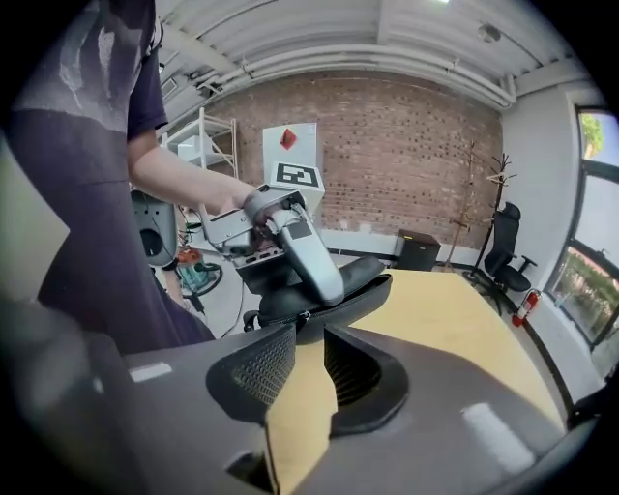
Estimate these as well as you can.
(1) how far away is the spot at (x=275, y=144) from the camera in this shot
Solution: about 1.11 meters
(2) how far away is the spot at (x=318, y=140) from the camera in this shot
Solution: about 1.14 meters
(3) how far away is the spot at (x=264, y=146) from the camera in this shot
Solution: about 1.13 meters
(4) how far away is the spot at (x=354, y=181) from the camera in this shot
Solution: about 1.60 meters
(5) how far away is the spot at (x=375, y=236) from the camera in this shot
Solution: about 1.82 meters
(6) how far away is the spot at (x=370, y=175) from the camera in this shot
Solution: about 1.52 meters
